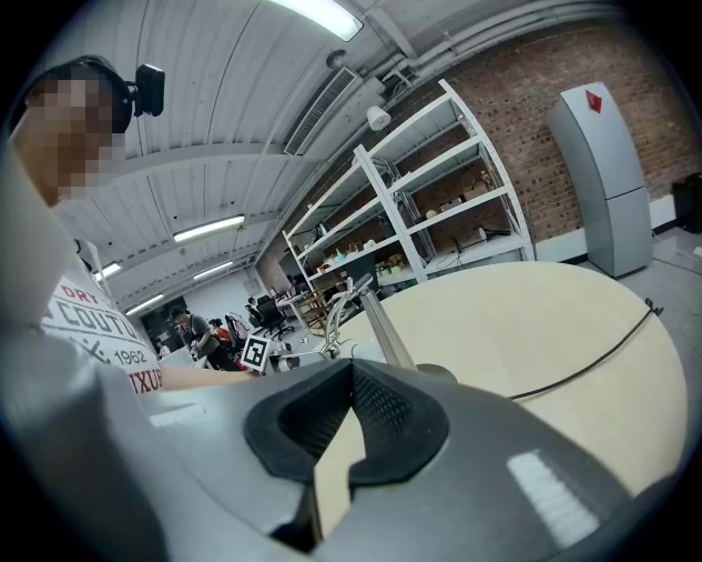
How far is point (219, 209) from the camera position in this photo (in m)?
2.340

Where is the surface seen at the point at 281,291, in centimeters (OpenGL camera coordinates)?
(-222.0, -33.8, -511.2)

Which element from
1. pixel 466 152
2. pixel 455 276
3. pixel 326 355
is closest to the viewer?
pixel 326 355

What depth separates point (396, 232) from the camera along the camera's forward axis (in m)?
1.575

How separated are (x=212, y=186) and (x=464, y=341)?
9.903ft

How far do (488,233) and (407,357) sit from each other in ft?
5.293

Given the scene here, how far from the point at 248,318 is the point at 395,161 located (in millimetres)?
5040

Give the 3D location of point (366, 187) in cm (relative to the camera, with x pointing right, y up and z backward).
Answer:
(20.9, 128.2, -210.7)

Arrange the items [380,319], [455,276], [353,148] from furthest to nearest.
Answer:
[353,148], [455,276], [380,319]

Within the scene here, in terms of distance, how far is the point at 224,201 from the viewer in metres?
2.255

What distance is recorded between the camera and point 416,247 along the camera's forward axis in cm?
200.6

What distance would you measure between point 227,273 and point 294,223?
2804mm

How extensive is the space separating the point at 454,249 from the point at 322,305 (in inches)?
90.22

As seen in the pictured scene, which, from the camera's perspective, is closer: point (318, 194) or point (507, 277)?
point (507, 277)

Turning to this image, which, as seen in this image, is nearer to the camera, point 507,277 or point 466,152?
point 507,277

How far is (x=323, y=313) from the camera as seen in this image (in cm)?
308.5

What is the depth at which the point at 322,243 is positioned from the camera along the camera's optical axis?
7.970 feet

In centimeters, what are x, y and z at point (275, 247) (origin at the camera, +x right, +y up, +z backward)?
(-206.8, 92.3, -433.3)

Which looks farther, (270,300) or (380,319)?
(270,300)

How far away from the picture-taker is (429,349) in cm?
38.9

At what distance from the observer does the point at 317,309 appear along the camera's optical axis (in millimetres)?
2947

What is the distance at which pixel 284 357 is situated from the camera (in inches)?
11.46

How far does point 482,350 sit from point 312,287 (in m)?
2.826
